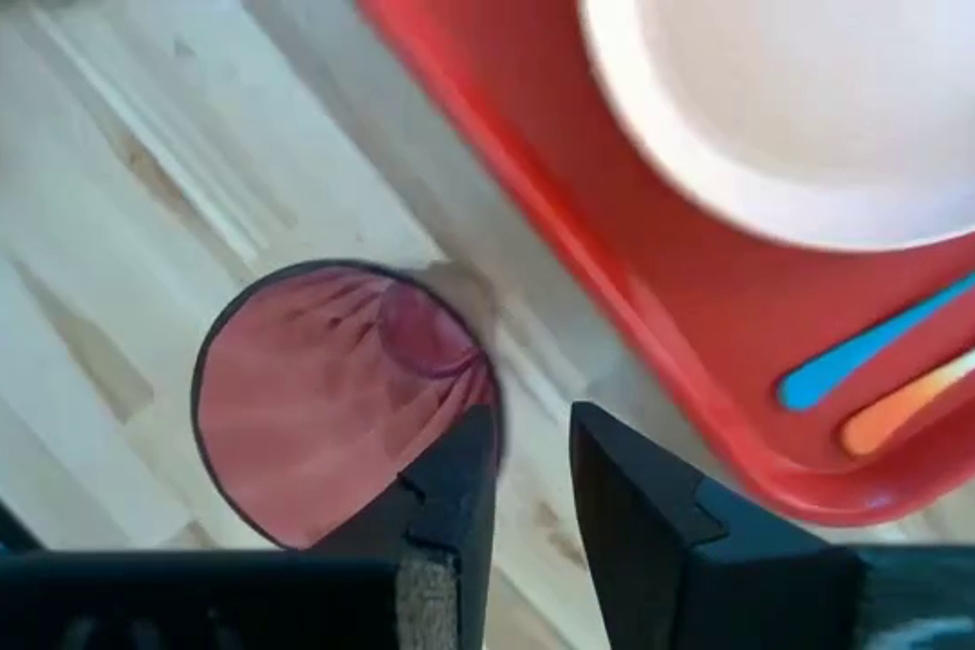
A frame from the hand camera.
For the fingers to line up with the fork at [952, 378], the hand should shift 22.6 cm to the right.
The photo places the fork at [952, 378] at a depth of 29.3 cm.
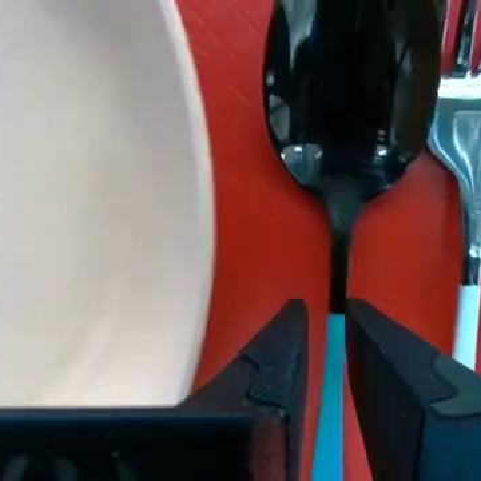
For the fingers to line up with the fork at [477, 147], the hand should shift 3.8 cm to the right.
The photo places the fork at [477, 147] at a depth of 11.2 cm.
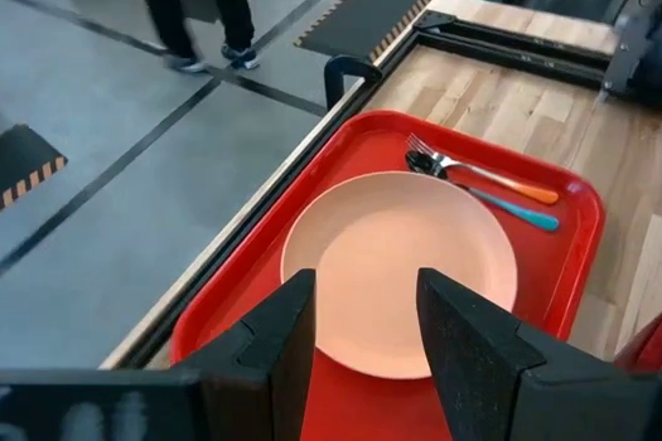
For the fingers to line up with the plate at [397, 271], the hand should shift 6.2 cm to the right.
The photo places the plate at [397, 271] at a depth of 47.3 cm.
